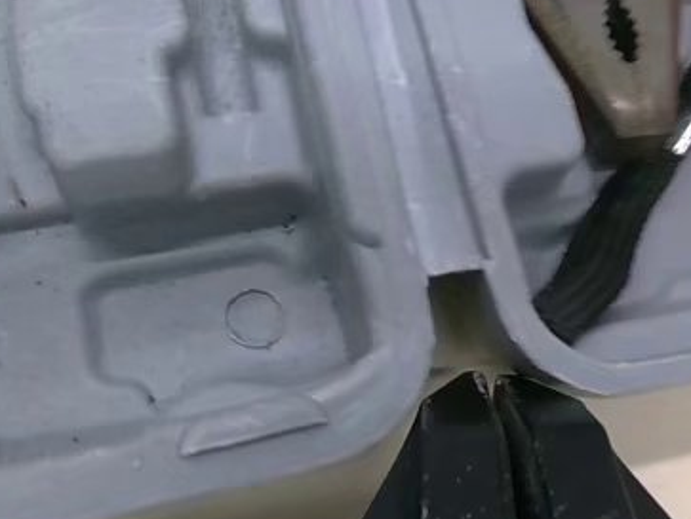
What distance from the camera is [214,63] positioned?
0.103 metres

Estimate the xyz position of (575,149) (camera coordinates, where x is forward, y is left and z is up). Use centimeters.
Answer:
(10.2, -3.2, 1.5)

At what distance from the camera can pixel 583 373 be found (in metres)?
0.087

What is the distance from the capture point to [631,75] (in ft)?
0.350

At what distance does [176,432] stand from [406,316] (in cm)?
2.8

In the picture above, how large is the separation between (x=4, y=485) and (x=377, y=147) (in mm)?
56

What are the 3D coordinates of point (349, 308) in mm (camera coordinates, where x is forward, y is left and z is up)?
(96, 0, -7)

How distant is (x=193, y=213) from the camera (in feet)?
0.328

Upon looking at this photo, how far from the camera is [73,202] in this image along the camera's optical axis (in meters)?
0.095

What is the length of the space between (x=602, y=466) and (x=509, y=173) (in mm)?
43

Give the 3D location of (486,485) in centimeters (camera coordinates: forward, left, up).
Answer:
(6.9, -1.3, -2.2)

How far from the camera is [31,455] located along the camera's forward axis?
0.093 metres

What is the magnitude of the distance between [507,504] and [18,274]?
70 millimetres

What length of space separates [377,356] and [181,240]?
3.5 cm

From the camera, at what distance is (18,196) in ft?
0.323

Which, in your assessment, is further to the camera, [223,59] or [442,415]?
[223,59]

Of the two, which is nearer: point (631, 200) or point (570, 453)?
point (570, 453)

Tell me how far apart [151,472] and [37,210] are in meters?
0.041

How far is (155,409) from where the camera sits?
97mm

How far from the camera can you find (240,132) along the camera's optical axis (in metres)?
0.100

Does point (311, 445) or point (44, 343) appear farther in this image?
point (44, 343)
